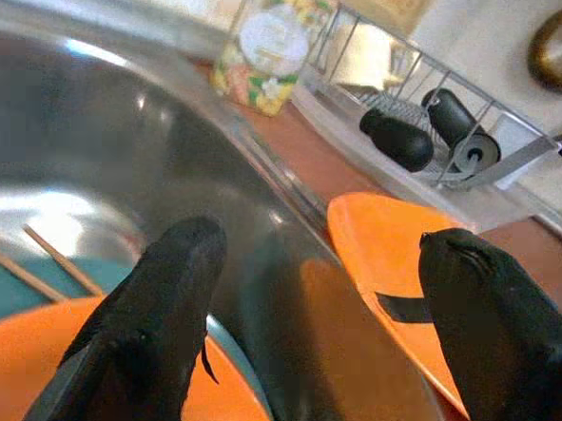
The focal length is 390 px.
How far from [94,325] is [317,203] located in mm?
226

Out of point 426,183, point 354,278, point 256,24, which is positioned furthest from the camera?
point 426,183

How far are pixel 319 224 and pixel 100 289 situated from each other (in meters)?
0.150

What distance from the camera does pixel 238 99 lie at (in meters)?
0.357

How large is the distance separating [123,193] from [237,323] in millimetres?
149

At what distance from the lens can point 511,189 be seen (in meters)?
0.638

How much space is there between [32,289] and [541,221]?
671 millimetres

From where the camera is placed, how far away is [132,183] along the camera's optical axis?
0.329m

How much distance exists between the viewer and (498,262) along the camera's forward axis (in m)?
0.077

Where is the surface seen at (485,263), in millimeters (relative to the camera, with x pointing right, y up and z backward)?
(41, -11, -77)

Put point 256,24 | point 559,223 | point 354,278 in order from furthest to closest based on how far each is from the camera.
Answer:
point 559,223
point 256,24
point 354,278

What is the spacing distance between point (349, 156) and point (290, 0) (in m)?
0.152

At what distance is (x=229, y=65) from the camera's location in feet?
1.130

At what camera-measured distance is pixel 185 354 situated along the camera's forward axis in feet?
0.248

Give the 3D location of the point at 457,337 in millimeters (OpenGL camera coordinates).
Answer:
(38, -27, -81)

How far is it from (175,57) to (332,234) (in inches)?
9.91

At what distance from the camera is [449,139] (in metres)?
0.510

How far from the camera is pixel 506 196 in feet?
1.934

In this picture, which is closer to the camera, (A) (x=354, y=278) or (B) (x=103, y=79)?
(A) (x=354, y=278)

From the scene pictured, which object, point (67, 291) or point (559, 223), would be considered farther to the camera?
point (559, 223)

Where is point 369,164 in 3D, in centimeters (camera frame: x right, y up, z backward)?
(8.7, 4.4, -37.5)

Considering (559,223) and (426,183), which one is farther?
(559,223)

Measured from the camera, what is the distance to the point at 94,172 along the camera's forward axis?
32.0cm
